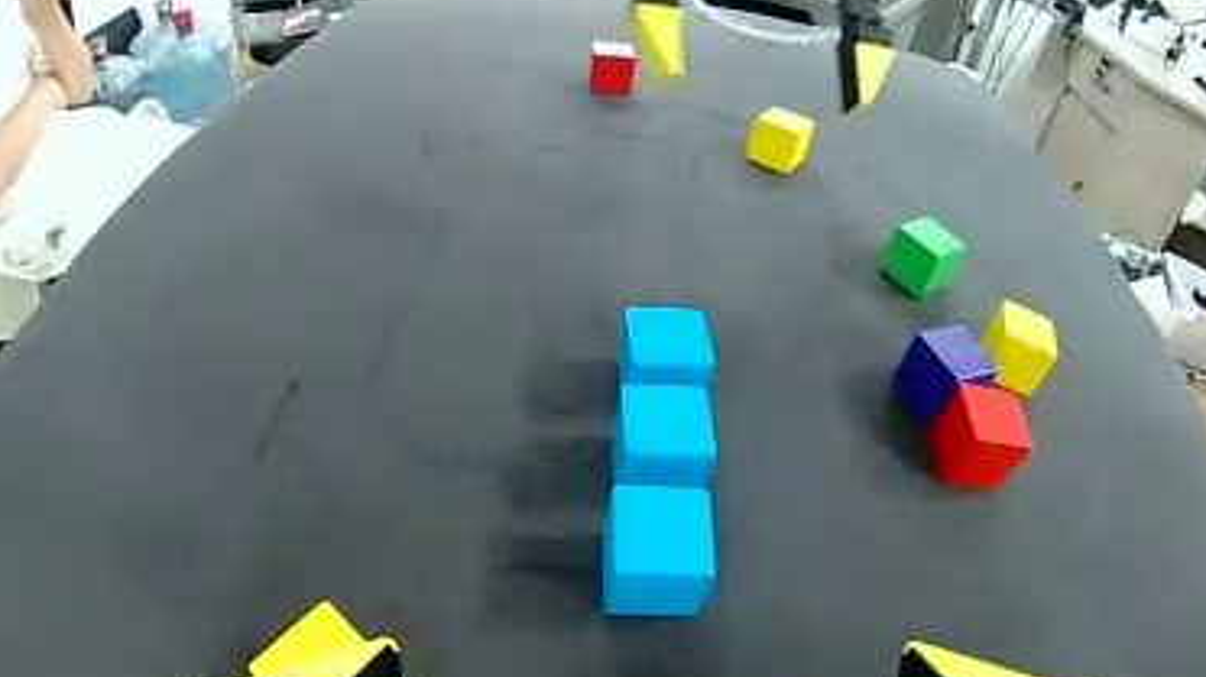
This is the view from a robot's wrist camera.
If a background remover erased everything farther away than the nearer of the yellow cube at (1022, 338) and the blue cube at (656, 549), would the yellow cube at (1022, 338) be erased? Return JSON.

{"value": "yes"}

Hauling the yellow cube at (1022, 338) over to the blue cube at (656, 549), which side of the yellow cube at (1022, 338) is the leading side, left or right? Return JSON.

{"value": "left"}

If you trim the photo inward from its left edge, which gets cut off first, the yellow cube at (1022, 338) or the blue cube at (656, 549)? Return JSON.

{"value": "the blue cube"}

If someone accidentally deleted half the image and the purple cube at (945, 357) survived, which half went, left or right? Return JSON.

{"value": "left"}

